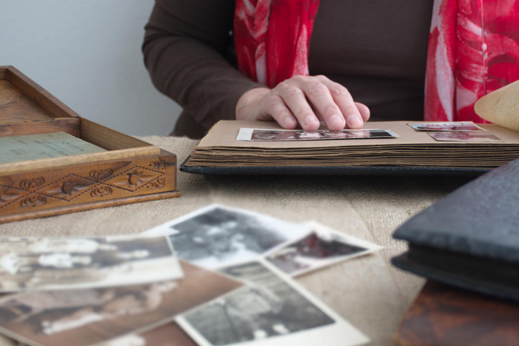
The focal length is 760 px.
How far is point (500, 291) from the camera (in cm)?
39.7
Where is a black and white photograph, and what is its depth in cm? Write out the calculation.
Position in the image: (267, 321)
Edge pixels: (178, 317), (367, 338)
Span in the image = √((367 - 178)² + (338 - 317)²) = 190 px
Actual span ≈ 10.5 cm
Distance = focal length · actual span / span in the image = 760 · 10.5 / 190 = 42.0 cm
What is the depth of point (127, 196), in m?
0.592
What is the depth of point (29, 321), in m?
0.414
